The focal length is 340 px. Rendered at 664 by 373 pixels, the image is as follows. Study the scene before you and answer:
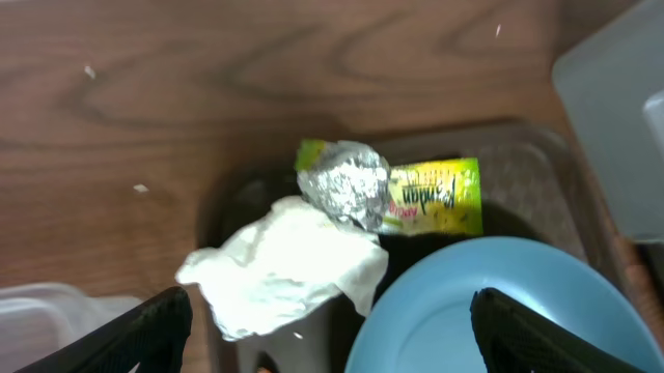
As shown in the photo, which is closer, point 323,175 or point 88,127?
point 323,175

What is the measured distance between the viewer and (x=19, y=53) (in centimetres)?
25.3

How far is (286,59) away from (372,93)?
0.077 metres

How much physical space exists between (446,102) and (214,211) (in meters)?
0.208

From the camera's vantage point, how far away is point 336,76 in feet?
0.923

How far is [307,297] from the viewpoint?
220 mm

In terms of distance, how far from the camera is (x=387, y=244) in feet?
0.814

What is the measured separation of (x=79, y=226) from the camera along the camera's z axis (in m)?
0.228

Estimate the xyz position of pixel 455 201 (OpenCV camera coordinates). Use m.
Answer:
(0.091, 0.011, 0.253)

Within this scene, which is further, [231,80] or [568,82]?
[568,82]

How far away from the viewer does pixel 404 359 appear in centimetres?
22.5

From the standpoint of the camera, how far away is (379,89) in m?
0.283

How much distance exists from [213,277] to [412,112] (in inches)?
7.76

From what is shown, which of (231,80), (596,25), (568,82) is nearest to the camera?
(231,80)

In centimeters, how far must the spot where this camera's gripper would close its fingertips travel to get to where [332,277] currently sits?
13.0

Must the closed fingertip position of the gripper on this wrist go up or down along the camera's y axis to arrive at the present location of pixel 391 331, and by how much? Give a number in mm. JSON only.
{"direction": "down", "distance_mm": 59}

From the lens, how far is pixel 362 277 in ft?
0.740

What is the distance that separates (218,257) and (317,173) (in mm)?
78

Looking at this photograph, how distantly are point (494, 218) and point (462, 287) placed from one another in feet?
0.215

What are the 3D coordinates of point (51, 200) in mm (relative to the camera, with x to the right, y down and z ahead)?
(-195, 9, 230)

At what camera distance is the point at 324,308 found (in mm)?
231

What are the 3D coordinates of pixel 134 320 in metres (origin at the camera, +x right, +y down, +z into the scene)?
(-0.043, 0.029, 0.071)

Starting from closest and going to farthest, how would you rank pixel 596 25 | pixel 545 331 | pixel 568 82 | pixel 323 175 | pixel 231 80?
pixel 545 331 → pixel 323 175 → pixel 231 80 → pixel 568 82 → pixel 596 25

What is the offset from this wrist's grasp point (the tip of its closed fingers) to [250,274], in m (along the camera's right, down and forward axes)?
(-0.051, 0.020, 0.111)

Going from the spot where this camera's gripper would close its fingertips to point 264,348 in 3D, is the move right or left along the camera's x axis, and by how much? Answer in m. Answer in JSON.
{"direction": "left", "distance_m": 0.045}

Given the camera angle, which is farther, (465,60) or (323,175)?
(465,60)

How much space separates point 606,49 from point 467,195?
15.9 centimetres
